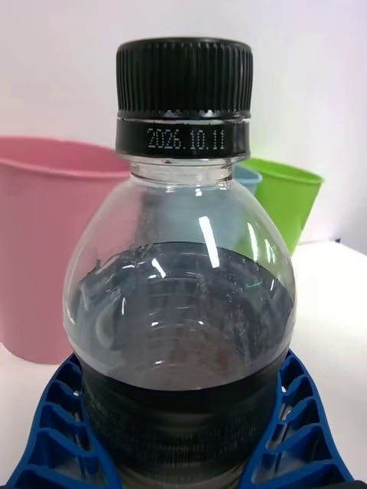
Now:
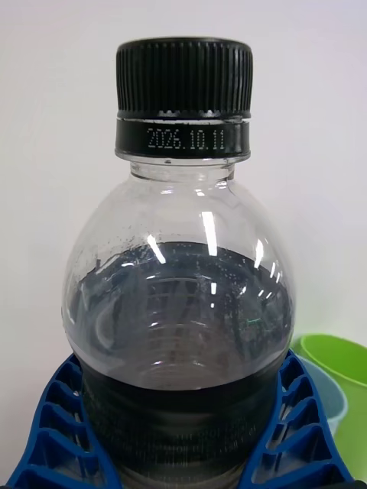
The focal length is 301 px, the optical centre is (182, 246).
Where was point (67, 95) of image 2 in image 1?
out of view
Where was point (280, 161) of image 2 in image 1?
out of view
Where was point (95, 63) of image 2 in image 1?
out of view
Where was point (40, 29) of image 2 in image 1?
out of view
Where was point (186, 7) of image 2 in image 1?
out of view
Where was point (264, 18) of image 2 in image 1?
out of view
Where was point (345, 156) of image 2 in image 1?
out of view
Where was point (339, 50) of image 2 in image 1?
out of view
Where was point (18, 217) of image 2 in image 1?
out of view
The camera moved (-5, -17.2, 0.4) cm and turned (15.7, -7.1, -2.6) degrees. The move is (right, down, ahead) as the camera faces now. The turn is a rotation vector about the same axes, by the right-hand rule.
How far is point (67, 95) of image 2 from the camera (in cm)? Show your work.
Match in image 1: out of view, so can't triangulate
Depth: about 32.5 cm
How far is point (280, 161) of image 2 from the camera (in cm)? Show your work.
Match in image 1: out of view, so can't triangulate
Depth: about 42.7 cm
